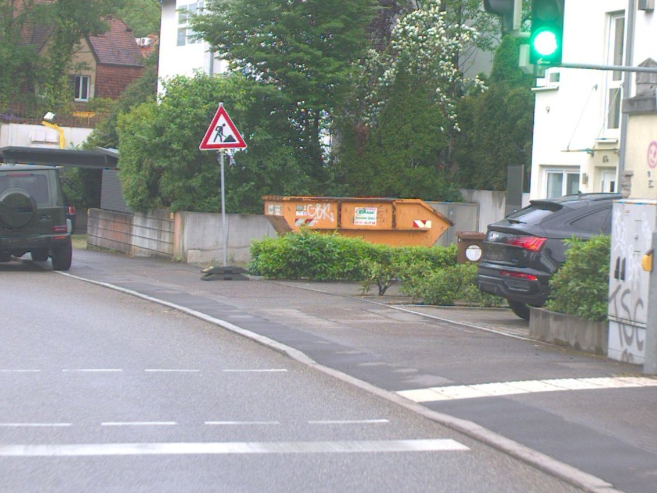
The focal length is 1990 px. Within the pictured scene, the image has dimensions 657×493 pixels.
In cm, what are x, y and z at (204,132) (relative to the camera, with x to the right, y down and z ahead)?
(-251, -229, 4036)

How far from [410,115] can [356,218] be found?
519 centimetres

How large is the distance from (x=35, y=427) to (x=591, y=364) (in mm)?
6403

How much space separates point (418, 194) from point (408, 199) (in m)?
4.59

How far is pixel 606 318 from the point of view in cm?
1999

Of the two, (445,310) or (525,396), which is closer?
(525,396)

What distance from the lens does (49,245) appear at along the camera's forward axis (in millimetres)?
37988

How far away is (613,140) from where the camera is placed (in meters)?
36.8

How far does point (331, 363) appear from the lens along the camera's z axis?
1842 cm

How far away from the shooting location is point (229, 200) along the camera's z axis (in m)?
41.3

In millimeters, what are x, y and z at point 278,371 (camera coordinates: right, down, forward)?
(-447, 1102, 17781)

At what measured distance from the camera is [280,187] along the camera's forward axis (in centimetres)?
4188

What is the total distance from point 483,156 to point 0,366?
2741 centimetres

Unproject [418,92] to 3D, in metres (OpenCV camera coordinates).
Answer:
(1.95, -3.32, 43.22)

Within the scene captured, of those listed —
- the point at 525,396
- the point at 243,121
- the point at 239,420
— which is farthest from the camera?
the point at 243,121

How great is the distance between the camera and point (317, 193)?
42.3m

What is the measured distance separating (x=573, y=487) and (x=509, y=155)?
105 ft

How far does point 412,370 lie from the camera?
17606mm

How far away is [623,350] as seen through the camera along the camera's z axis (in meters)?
19.4

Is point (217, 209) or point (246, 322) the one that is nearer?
point (246, 322)

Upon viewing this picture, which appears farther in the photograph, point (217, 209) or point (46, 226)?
point (217, 209)

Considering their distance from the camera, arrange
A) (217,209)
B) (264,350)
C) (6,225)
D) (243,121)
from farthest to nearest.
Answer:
1. (217,209)
2. (6,225)
3. (243,121)
4. (264,350)

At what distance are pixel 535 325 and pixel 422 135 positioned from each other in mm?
19058
